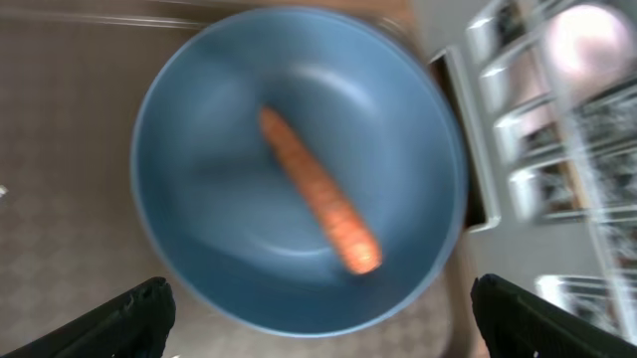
Right now, the carrot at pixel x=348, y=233 is 11 cm from the gripper tips.
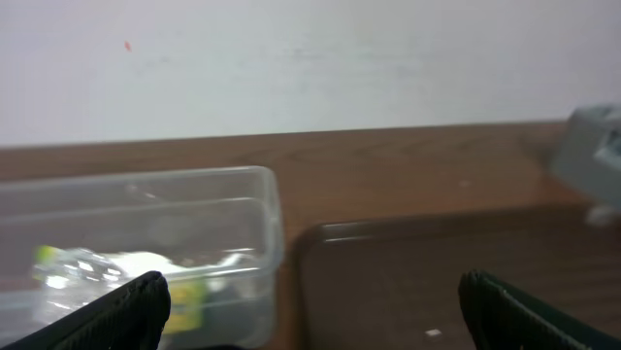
Right now, the brown tray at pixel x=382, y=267 is 24 cm from the gripper tips.
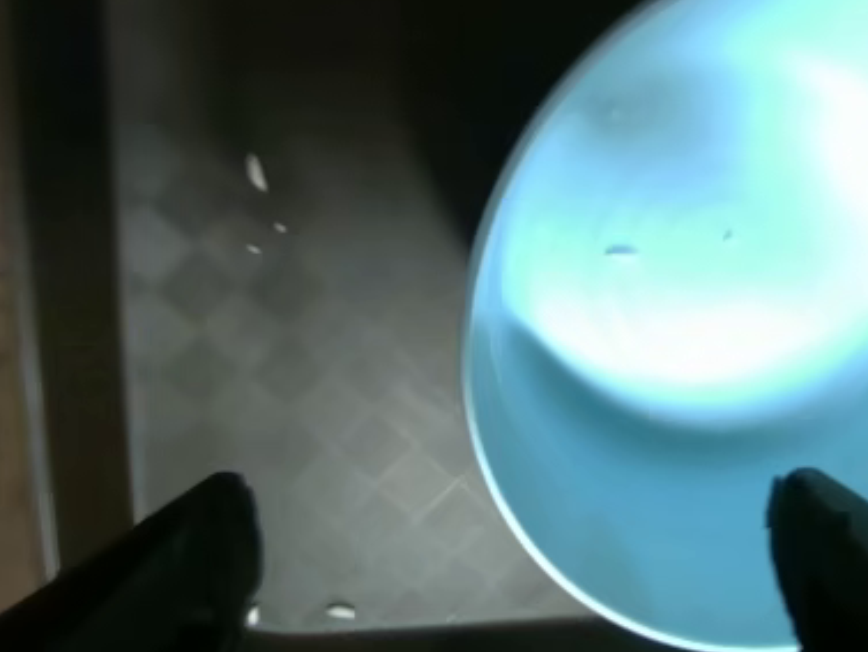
Right now, the pale blue cup is 11 cm from the gripper tips.
